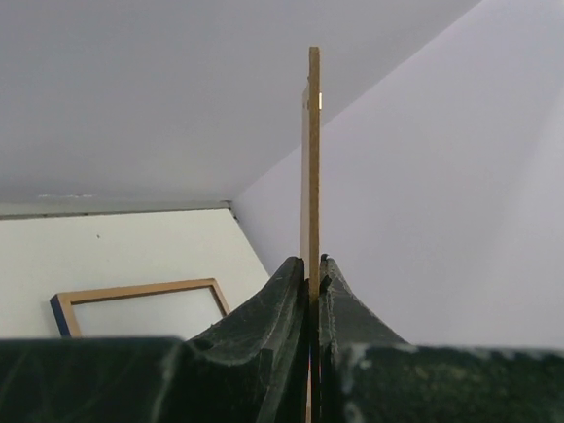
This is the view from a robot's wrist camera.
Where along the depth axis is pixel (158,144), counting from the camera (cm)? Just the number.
76.5
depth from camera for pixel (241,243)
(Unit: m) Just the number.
1.110
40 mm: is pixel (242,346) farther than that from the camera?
Yes
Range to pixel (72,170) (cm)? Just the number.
70.1
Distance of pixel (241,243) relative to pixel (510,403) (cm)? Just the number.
109.0
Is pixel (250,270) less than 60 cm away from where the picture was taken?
No
